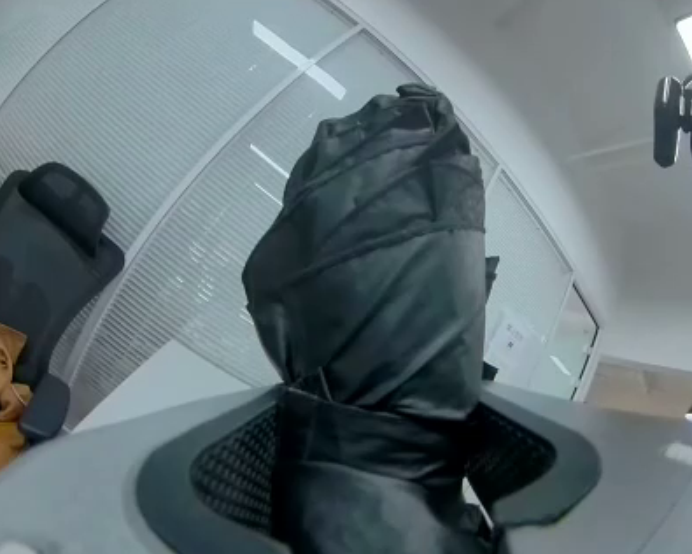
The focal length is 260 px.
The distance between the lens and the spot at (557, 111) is 1.626 m.
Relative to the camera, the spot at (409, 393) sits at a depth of 0.088 m.
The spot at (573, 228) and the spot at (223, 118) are 2.586 m apart.
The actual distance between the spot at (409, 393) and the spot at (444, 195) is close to 0.074 m.
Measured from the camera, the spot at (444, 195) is 0.093 m away.
